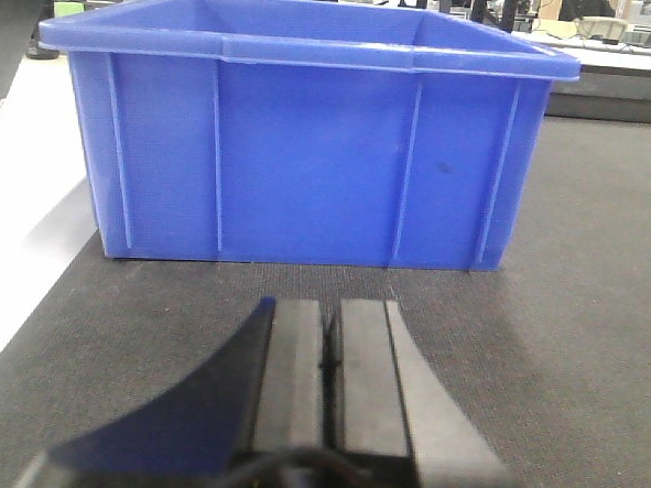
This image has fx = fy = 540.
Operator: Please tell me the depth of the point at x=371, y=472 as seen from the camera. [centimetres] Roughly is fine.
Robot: Approximately 7 centimetres.
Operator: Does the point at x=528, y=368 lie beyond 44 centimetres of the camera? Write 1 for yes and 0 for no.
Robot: 0
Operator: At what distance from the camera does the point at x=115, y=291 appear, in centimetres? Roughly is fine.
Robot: Estimated at 37 centimetres.
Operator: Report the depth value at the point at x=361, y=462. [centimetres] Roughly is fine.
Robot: Its depth is about 7 centimetres.
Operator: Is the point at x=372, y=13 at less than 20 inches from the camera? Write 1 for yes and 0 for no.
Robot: 0
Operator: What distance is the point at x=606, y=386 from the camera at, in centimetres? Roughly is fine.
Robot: Somewhere near 33 centimetres.
